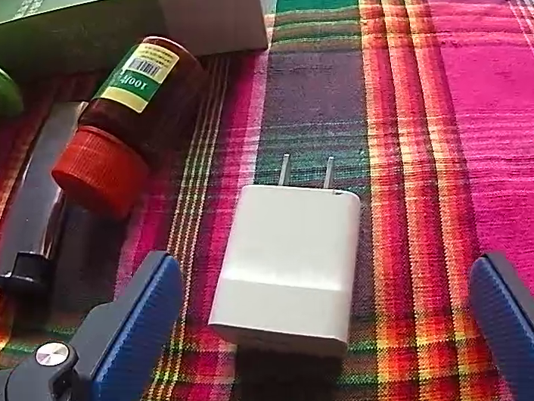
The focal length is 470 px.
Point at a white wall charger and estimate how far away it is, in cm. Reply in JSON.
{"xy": [284, 287], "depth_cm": 10.3}
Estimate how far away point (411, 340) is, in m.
0.110
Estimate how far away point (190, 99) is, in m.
0.148
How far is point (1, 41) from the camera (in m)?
0.162
